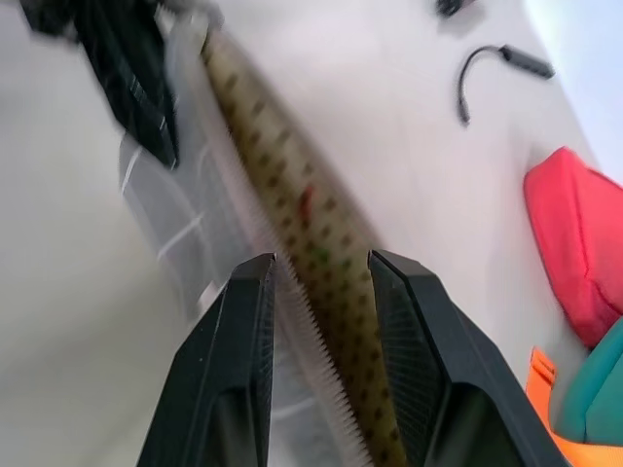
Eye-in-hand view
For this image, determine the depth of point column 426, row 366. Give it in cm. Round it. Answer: 6 centimetres.
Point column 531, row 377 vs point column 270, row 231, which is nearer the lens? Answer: Point column 270, row 231.
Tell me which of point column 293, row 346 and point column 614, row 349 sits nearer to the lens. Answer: Point column 293, row 346.
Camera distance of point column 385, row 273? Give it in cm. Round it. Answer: 8 centimetres.
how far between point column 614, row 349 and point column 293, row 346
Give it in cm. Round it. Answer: 37 centimetres.
